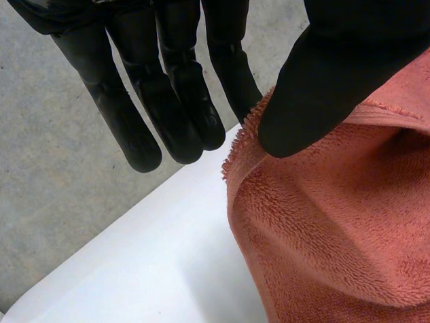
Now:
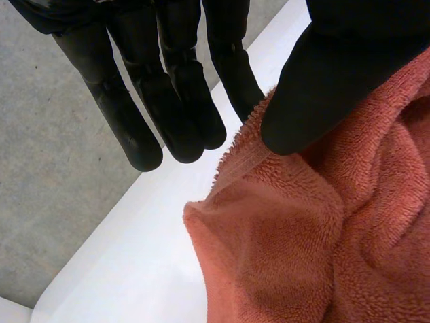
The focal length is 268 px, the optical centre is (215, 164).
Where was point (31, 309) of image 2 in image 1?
[3, 314]
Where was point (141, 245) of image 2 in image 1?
[135, 273]
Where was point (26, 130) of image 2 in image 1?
[48, 123]
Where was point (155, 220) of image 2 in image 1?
[156, 248]
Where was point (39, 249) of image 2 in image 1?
[28, 249]
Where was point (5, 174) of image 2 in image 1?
[15, 163]
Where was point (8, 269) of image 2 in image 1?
out of view
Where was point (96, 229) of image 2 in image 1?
[92, 240]
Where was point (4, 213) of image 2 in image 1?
[3, 204]
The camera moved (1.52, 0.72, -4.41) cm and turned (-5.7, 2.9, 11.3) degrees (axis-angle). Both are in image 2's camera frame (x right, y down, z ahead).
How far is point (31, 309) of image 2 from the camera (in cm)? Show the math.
In image 1: (3, 314)
Lens distortion: small
Corrected for the turn = (3, 314) rotated by (5.7, -2.9, -11.3) degrees = (24, 324)
Shift in y = 324 - 309 = 15 px
Pixels from centre = 324 - 164 = 160 px
Depth = (focal length * move down - pixels from centre * move ahead) / shift = (268 * 0.72 - 160 * (-4.41)) / 15 = (192.96 - (-705.6)) / 15 = 898.56 / 15 = 59.9 cm
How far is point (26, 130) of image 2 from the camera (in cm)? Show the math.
In image 1: (48, 123)
Lens distortion: small
Corrected for the turn = (48, 123) rotated by (5.7, -2.9, -11.3) degrees = (18, 130)
Shift in x = 18 - 26 = -8 px, too small to triangulate
Depth ≈ 55.7 cm
